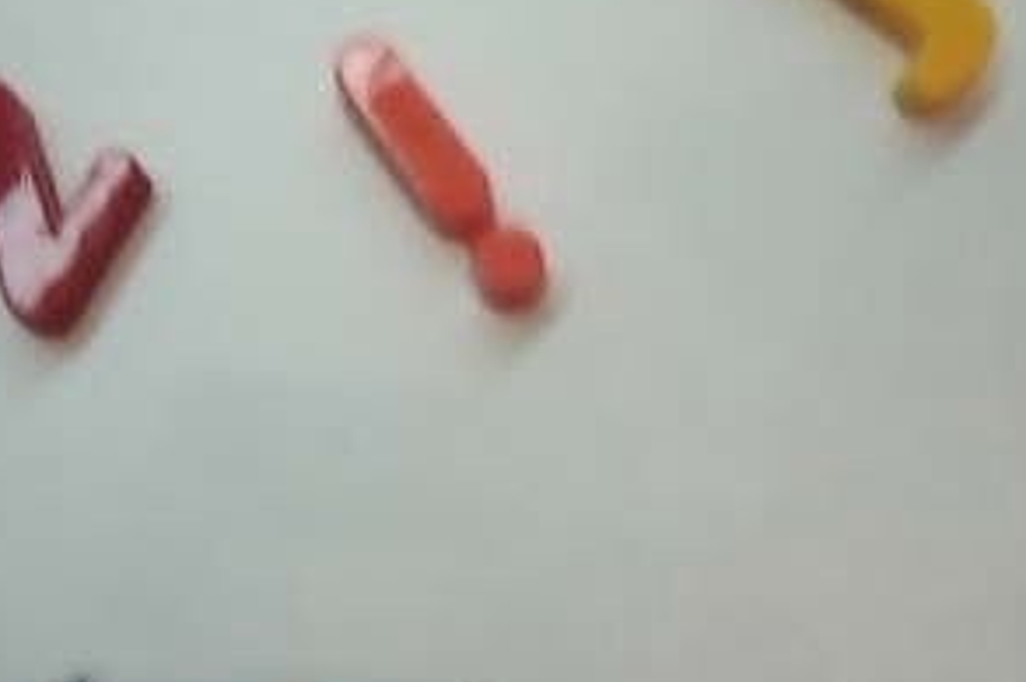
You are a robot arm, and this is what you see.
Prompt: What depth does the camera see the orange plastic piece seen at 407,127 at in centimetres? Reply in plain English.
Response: It's roughly 16.1 cm from the lens.

